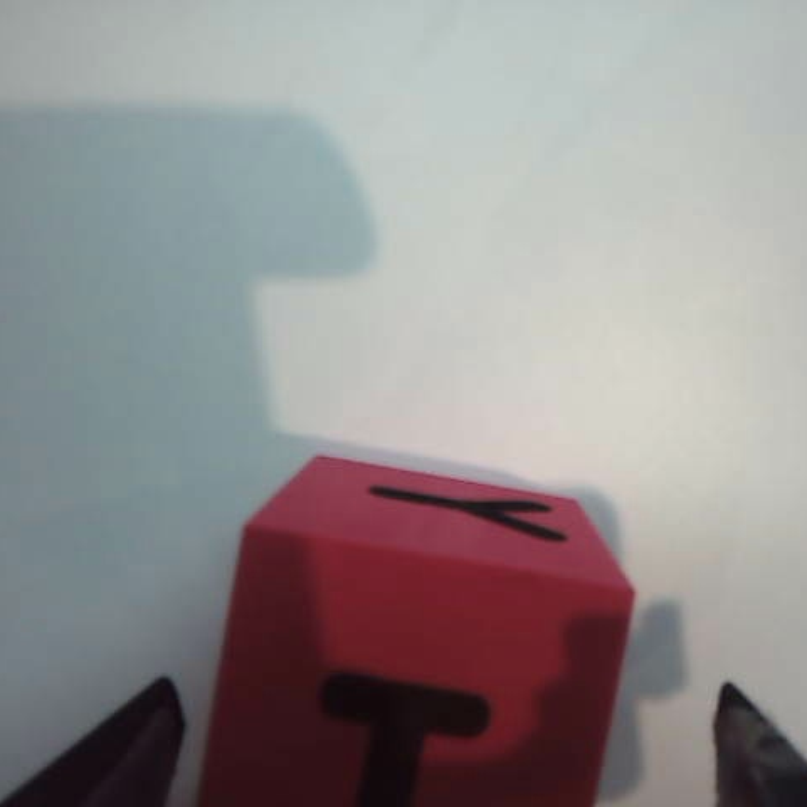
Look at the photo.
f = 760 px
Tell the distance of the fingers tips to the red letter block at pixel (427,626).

11 mm

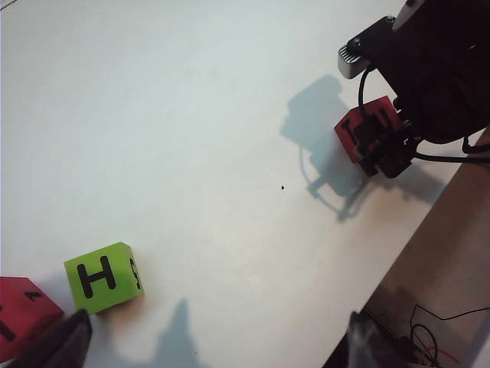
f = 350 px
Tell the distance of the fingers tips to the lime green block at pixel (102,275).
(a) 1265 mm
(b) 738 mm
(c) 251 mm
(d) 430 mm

c

